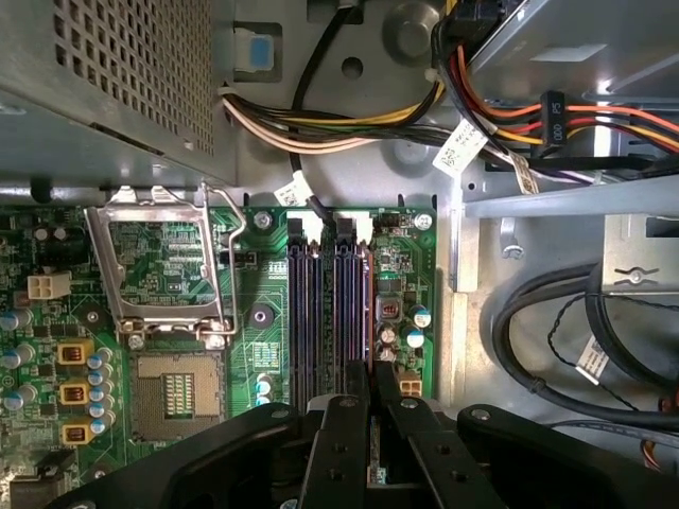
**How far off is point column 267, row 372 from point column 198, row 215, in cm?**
7.9 centimeters.

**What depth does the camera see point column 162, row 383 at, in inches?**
7.4 inches.

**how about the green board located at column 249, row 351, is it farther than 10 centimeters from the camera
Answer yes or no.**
Yes.

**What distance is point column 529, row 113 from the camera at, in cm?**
16.7 centimeters.

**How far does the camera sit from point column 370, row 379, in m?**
0.161 meters.

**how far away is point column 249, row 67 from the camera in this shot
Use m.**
0.189 meters.

